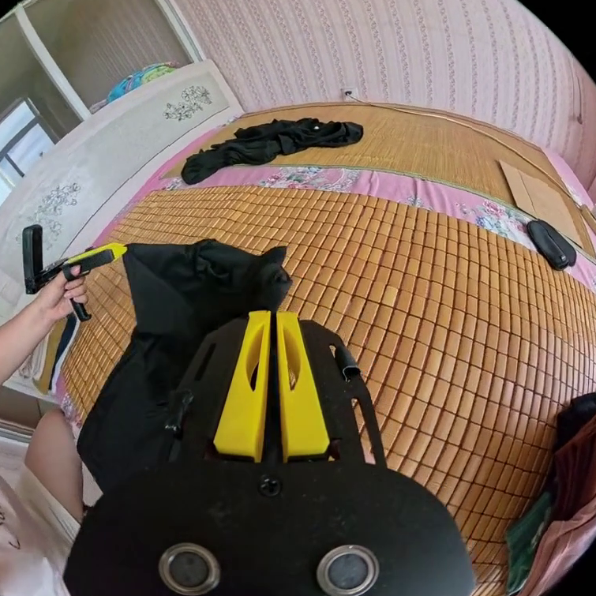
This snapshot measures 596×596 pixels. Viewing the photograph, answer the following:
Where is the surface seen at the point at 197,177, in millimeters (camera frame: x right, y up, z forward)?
(-397, 505, 774)

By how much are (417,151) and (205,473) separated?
87.4cm

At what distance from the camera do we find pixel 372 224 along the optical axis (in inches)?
17.59

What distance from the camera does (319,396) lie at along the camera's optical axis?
72mm

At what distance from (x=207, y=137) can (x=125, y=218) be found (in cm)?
71.6

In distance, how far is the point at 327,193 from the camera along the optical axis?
53.5 cm

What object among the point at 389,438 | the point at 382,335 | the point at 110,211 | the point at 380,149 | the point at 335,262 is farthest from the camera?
the point at 110,211

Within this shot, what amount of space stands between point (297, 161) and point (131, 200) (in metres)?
0.898

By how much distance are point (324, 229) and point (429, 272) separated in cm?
23.1

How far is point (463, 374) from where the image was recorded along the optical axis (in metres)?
0.267

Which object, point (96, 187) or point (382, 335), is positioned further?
point (96, 187)

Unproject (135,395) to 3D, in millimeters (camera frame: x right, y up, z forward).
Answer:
(-319, -191, 334)

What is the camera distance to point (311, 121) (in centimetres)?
75.9

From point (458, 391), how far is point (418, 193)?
0.450 m

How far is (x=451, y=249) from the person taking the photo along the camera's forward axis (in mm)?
379

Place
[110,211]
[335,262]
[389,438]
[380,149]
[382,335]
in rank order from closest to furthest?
[389,438] < [382,335] < [335,262] < [380,149] < [110,211]

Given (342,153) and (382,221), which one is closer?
(382,221)

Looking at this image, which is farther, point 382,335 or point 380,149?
point 380,149

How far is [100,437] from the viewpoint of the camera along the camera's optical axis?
0.289 meters

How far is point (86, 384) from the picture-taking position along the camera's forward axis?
379 millimetres

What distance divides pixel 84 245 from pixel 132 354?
2.893 feet

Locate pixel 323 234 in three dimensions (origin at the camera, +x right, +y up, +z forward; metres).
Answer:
(0.055, 0.133, 0.458)

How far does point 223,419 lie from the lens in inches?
2.38
